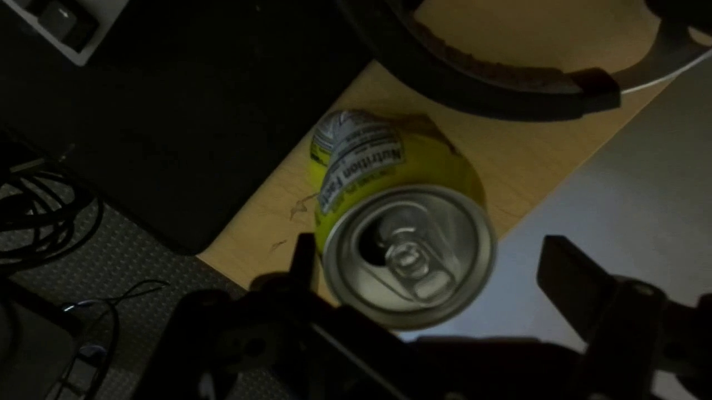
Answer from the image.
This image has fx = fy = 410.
camera to pixel 509,160 longer than camera to pixel 236,337?
yep
camera to pixel 515,308 longer than camera to pixel 695,155?
yep
Give the depth of pixel 194,182 relative to the camera. A rough figure will do.
That's 0.25 meters.
Give me the depth of pixel 148,162. A rough figure will do.
0.24 meters from the camera.
Compute the depth of pixel 534,143 in camera coordinates. A rough figure will do.
Around 0.24 meters.
Straight-line distance, pixel 194,182 to pixel 695,155? A rough figure will do.
My estimate is 0.69 meters.
What is the distance between pixel 236,337 and pixel 509,160, measured point to point? A rough figure will do.
0.19 meters or so.
